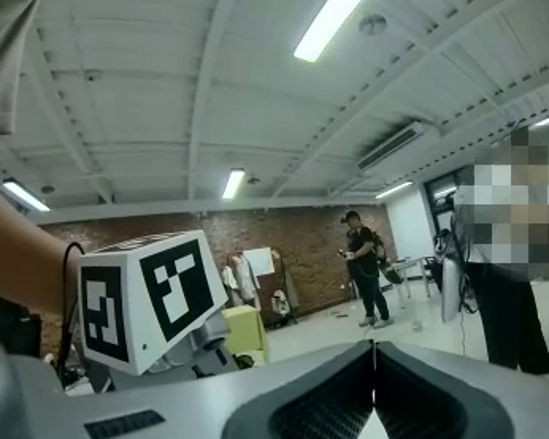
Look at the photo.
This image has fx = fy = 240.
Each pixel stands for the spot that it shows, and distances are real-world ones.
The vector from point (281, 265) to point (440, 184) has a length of 3.64 meters.
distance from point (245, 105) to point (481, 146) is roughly 4.31 meters
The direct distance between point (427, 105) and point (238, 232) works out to 4.11 meters.
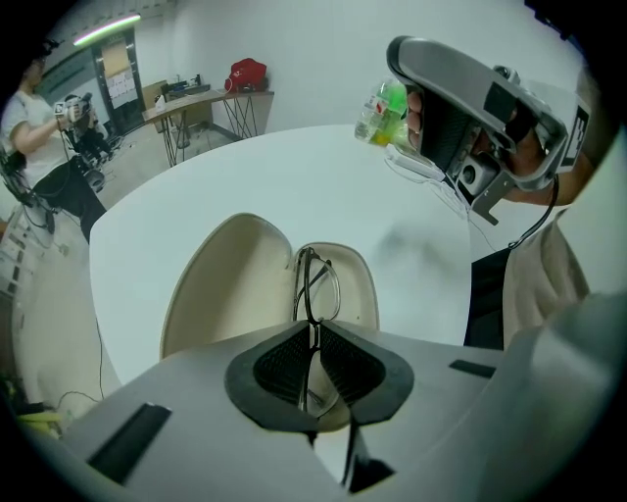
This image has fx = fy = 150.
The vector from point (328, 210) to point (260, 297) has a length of 0.15 meters.
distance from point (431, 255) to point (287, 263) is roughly 0.25 meters
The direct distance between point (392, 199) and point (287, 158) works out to 0.23 meters.
